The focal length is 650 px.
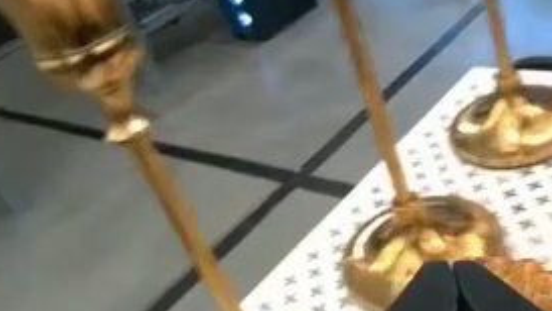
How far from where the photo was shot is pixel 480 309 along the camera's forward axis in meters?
0.08

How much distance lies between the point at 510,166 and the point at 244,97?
261.7cm

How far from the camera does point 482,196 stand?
0.950 feet

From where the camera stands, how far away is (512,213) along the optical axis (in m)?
0.27

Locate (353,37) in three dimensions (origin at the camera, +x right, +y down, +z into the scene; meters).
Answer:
(0.027, -0.040, 0.221)

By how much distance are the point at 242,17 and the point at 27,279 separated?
5.405 ft

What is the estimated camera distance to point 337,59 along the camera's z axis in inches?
114.45

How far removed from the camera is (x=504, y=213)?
0.28 meters

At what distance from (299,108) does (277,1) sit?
971 mm

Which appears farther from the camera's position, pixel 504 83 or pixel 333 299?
pixel 504 83

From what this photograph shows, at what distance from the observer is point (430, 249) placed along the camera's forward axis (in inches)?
9.83

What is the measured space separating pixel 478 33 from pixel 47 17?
265.8 centimetres

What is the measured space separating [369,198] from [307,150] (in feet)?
6.59

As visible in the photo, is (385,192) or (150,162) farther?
(385,192)

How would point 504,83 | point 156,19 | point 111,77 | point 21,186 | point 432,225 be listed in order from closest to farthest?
point 111,77 < point 432,225 < point 504,83 < point 21,186 < point 156,19

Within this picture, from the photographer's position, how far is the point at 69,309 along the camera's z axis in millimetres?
2096

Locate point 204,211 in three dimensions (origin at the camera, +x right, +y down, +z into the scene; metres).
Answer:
(-0.227, 0.188, 2.263)

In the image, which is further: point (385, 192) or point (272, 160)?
point (272, 160)

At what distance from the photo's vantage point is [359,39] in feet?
0.73

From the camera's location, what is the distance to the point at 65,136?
3.30 metres

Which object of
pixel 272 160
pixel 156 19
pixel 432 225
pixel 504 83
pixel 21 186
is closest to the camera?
pixel 432 225

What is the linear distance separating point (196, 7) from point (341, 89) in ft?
4.93

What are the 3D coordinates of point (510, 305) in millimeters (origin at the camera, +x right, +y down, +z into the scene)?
(31, 20, 81)
